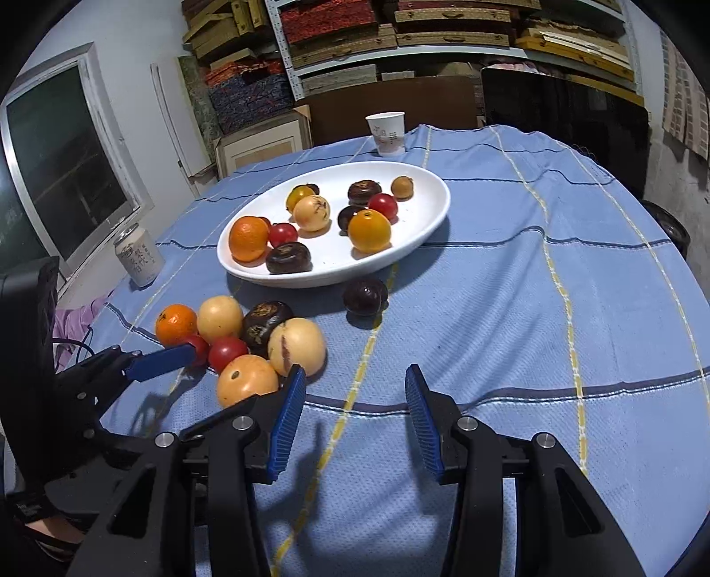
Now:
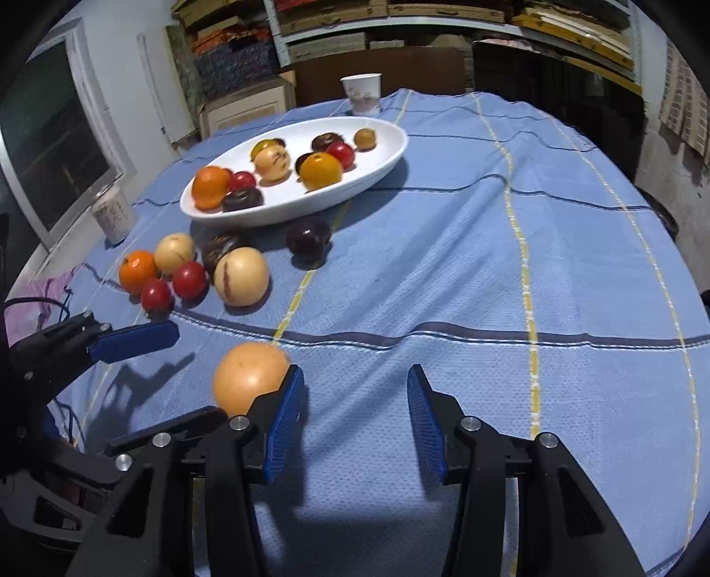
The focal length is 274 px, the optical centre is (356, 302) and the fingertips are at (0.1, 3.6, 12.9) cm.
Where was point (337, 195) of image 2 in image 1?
[391, 257]
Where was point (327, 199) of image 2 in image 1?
[381, 262]
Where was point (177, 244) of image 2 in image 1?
[222, 308]
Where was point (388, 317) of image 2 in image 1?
[455, 384]
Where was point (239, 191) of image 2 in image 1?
[283, 247]
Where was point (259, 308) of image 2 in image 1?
[320, 377]
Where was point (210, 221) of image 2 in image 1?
[253, 279]
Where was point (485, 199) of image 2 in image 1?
[529, 254]
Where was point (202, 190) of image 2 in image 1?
[241, 243]
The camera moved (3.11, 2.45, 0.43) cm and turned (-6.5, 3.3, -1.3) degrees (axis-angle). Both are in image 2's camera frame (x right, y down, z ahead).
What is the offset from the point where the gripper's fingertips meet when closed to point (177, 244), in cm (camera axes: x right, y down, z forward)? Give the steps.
Match in image 1: (222, 308)
Lens distortion: too large to triangulate
Estimated depth ≈ 20.1 cm
Right of the camera ≈ -16.0 cm
Down from the camera ≈ -5.2 cm
Offset = (right, down, depth) - fingertips = (-16.0, -5.2, 20.1) - (0.1, 3.6, 12.9) = (-16.1, -8.8, 7.2) cm
If I closed now, would that point be between the fingertips? no
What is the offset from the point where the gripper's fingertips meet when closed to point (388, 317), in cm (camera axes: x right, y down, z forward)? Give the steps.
Match in image 1: (455, 384)
Lens distortion: too large to triangulate
Estimated depth ≈ 15.1 cm
Right of the camera = (x - centre x) * depth / focal length = (388 - 356) * 15.1 / 274 = 1.8 cm
Down from the camera = (y - centre y) * depth / focal length = (317 - 302) * 15.1 / 274 = 0.8 cm
Offset = (right, down, depth) - fingertips = (1.8, 0.8, 15.1) - (0.1, 3.6, 12.9) = (1.7, -2.8, 2.2) cm
If I closed now, would that point be between the fingertips? no
